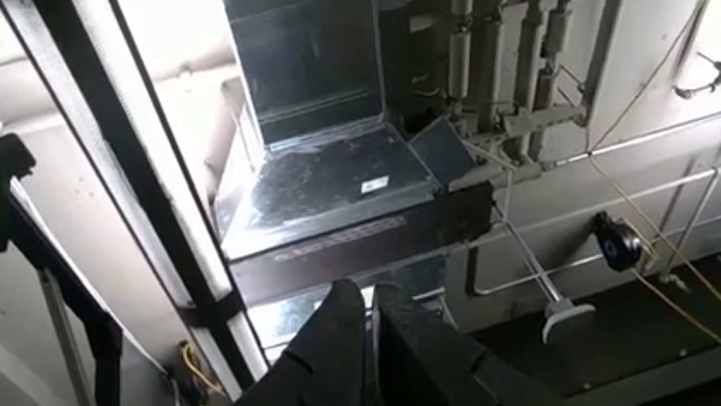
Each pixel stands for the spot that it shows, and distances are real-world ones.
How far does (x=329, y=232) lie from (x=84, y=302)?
1.561 m

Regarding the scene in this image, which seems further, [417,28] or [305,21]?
[417,28]

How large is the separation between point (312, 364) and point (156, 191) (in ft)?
4.749

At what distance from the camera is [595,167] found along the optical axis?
132.13 inches

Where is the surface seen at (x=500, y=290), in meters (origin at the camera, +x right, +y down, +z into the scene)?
(1.022, 0.644, 4.147)

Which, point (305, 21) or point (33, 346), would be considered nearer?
point (305, 21)

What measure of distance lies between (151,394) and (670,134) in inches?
140.10

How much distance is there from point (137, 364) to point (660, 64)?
345.9 cm

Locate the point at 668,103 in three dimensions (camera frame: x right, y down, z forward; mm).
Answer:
(1689, -546, 3160)

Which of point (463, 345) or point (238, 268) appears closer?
point (463, 345)

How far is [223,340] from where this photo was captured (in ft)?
6.752

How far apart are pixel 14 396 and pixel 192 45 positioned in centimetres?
235.7

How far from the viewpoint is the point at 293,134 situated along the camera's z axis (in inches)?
75.43

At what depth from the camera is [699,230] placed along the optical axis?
4.175 metres

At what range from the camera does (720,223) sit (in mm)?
4191

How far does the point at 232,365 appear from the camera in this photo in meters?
2.211

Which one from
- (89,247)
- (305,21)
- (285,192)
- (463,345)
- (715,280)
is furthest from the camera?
(715,280)

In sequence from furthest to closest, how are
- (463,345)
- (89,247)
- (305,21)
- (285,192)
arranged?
1. (89,247)
2. (285,192)
3. (305,21)
4. (463,345)

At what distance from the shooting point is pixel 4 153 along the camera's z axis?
705mm

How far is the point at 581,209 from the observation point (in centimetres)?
361.8

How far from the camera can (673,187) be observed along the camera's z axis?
12.116 ft

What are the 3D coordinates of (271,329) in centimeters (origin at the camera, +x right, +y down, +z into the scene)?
(-47.2, 66.6, 288.3)

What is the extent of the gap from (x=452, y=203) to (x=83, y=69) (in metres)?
1.807
